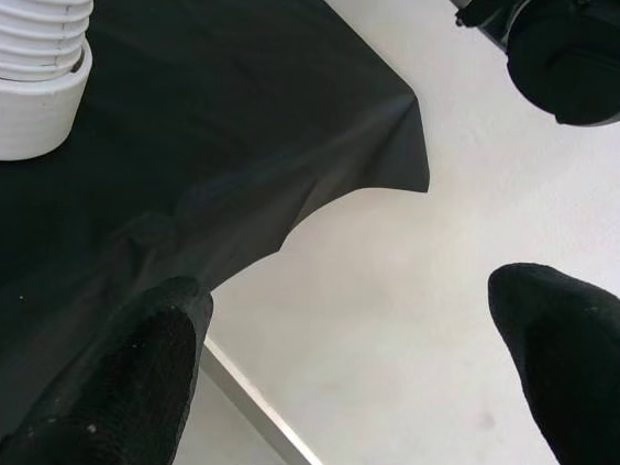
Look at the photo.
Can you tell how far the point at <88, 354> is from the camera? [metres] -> Around 0.069 m
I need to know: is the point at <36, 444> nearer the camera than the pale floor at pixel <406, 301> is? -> Yes
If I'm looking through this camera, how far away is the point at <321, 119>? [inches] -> Around 16.9 in
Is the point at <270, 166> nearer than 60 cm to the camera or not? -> Yes
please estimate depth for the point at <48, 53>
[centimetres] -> Around 19.3 cm
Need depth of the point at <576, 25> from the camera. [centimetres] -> Around 18.6 cm
